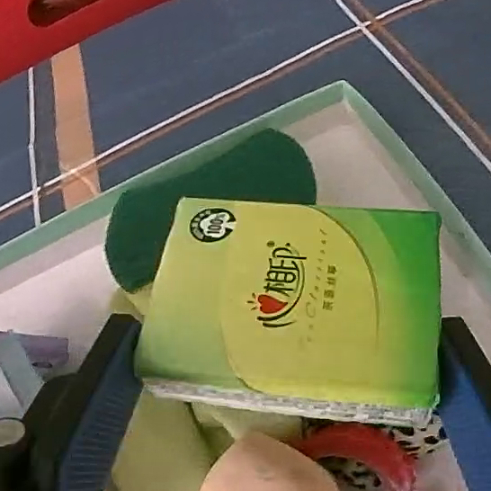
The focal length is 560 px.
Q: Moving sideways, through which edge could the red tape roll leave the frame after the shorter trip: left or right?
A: right
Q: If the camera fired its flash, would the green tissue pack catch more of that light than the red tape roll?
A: yes
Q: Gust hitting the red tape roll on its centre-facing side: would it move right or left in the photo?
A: right
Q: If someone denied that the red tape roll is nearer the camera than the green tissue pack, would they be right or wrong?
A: right
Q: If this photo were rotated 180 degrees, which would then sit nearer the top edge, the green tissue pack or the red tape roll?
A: the red tape roll
